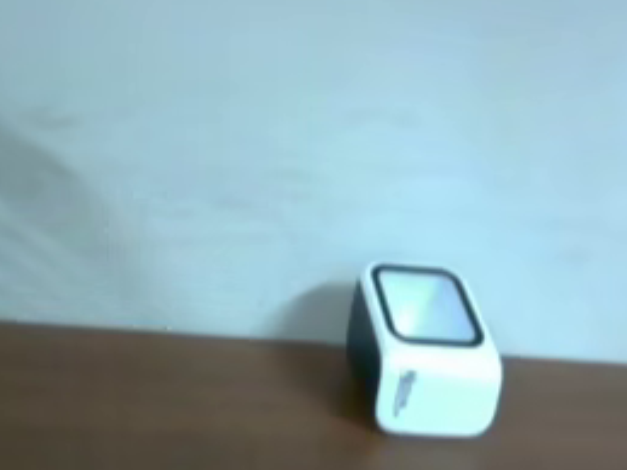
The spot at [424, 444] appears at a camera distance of 22.4 inches.
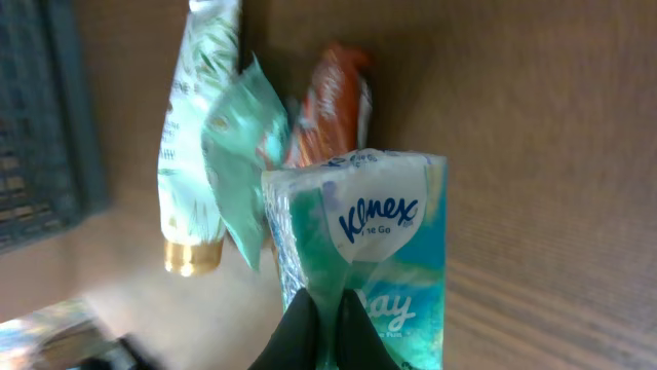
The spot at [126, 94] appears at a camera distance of 15.5 inches.
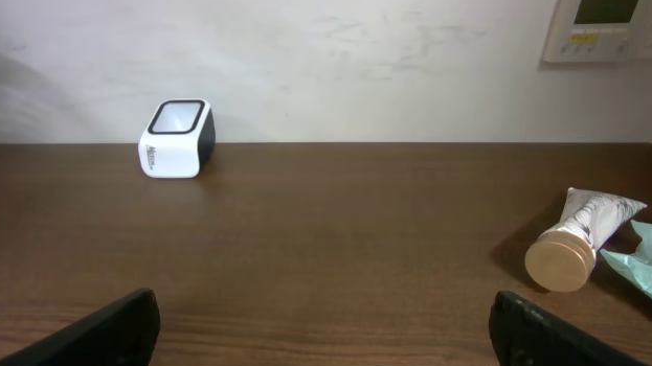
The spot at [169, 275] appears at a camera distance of 13.3 inches.
